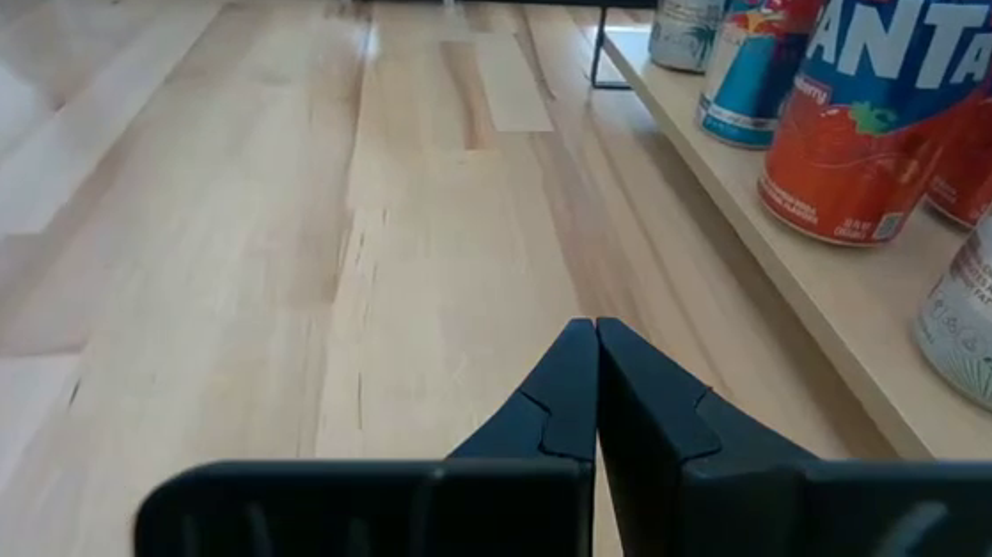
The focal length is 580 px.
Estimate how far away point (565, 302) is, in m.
0.28
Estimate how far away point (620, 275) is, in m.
0.29
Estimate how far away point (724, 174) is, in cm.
29.8
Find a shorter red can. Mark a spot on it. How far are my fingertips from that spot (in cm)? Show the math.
Where the fingertips would meet: pixel (600, 339), depth: about 10.9 cm
Shorter red can: pixel (861, 87), depth: about 21.1 cm
Ahead = object depth - fingertip depth = 21.1 - 10.9 = 10.2 cm
Right of the fingertips: about 10.6 cm
Down from the fingertips: about -7.5 cm
Total distance = sqrt(ahead^2 + right^2 + down^2) = sqrt(10.2^2 + 10.6^2 + (-7.5)^2) = 16.5 cm
